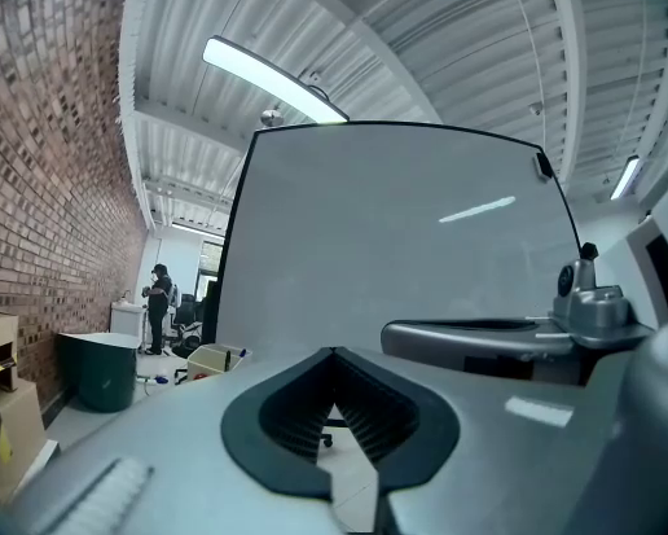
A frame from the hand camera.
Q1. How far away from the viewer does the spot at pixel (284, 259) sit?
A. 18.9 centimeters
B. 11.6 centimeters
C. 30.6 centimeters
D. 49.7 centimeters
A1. D.

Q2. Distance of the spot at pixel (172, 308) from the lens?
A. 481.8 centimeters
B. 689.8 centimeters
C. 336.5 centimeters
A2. C.

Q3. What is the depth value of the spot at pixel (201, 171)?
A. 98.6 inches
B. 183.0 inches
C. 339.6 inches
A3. A.

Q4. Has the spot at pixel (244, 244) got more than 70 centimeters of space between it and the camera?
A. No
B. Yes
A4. A.

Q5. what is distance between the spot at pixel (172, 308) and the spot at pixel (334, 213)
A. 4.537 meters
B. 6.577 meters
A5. A.

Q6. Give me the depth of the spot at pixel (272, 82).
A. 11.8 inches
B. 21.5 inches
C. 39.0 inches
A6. C.

